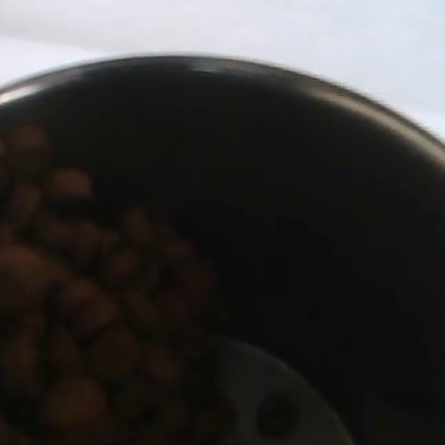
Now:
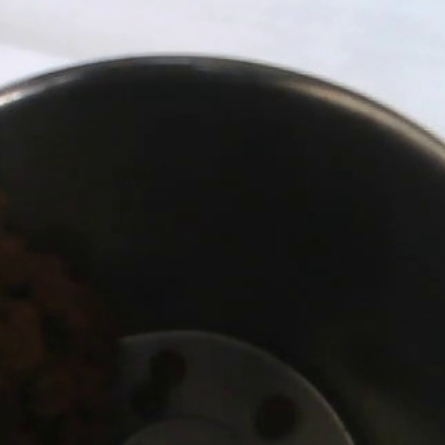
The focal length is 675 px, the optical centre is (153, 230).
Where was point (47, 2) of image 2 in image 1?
[103, 0]
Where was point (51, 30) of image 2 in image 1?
[108, 28]
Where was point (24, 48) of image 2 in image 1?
[83, 48]
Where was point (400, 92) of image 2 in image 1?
out of view
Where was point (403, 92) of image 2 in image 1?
out of view
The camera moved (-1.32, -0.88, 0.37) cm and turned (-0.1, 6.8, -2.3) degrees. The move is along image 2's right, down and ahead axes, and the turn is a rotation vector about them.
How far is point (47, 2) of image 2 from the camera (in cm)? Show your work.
Match in image 1: (103, 0)
Lens distortion: small
Corrected for the turn = (103, 0) rotated by (0.1, -6.8, 2.3) degrees = (31, -8)
Disparity in x = 31 - 47 = -16 px
Pixels from centre = 31 - 153 = -122 px
Depth = (focal length * move right - pixels from centre * move ahead) / disparity = (675 * (-1.32) - (-122) * 0.37) / (-16) = (-891 - (-45.14)) / (-16) = -845.86 / (-16) = 52.9 cm
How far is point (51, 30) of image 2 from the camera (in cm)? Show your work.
Match in image 1: (108, 28)
Lens distortion: small
Corrected for the turn = (108, 28) rotated by (0.1, -6.8, 2.3) degrees = (35, 20)
Disparity in x = 35 - 51 = -16 px
Pixels from centre = 35 - 153 = -118 px
Depth = (focal length * move right - pixels from centre * move ahead) / disparity = (675 * (-1.32) - (-118) * 0.37) / (-16) = (-891 - (-43.66)) / (-16) = -847.34 / (-16) = 53.0 cm
